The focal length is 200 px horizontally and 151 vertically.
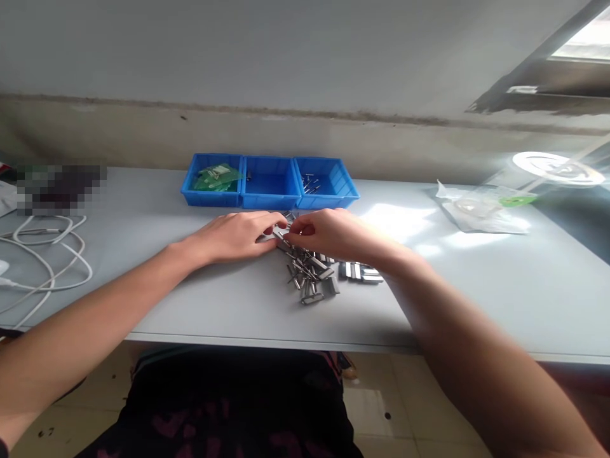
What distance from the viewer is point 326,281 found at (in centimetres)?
29.6

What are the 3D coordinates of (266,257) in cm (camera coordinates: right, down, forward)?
(-5.7, 5.5, 29.4)

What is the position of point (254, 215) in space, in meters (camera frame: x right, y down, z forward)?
(-0.065, -0.023, 0.255)

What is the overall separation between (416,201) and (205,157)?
0.535 meters

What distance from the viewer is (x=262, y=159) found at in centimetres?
39.1

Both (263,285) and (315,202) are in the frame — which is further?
(315,202)

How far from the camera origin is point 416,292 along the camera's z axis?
236 mm

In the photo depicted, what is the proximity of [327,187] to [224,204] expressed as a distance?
0.216 meters

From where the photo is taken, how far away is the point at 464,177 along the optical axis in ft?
2.020

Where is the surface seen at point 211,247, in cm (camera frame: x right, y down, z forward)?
(-10.7, 2.9, 21.6)

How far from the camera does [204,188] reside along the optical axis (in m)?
0.304

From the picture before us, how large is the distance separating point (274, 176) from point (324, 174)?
111mm

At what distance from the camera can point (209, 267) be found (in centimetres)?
25.7

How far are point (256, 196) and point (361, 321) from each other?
26.5cm

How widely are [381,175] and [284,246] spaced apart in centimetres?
38.7

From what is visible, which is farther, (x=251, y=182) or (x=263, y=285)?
(x=251, y=182)

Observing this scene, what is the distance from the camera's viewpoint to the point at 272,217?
263 millimetres

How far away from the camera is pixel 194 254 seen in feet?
0.666

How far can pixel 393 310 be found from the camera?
30.7cm

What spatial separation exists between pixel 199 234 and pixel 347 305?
229mm
